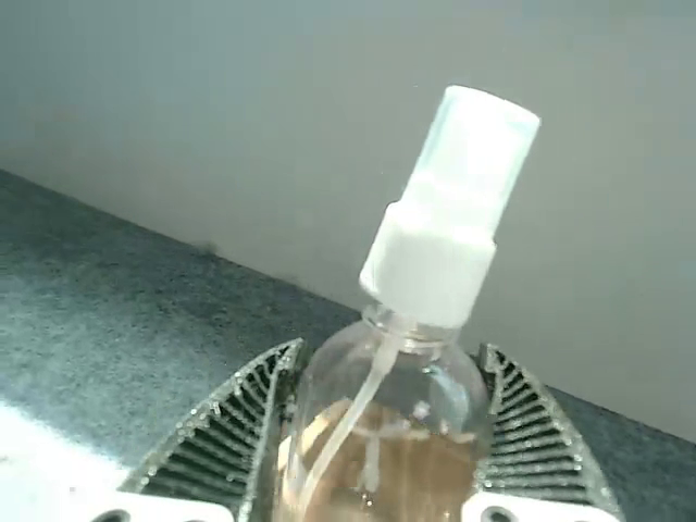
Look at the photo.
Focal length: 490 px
Find the depth of the point at <125, 255>. Reply in plain English.
=> The z-distance from the camera to the point at <125, 255> is 306 millimeters.
Is the point at <137, 162> set back farther from the camera than the point at <598, 390>? Yes or no?
=> yes
From this vantage point, how far off is the point at <356, 191>? Reply in plain English.
=> The range from the camera to the point at <356, 191> is 294 millimeters.
From the camera, how far is the point at <620, 171>? Reply in plain English.
=> The point at <620, 171> sits 247 millimeters from the camera.
i need the depth for the point at <16, 235>
Reply in plain English.
=> The depth at the point at <16, 235> is 294 millimeters.
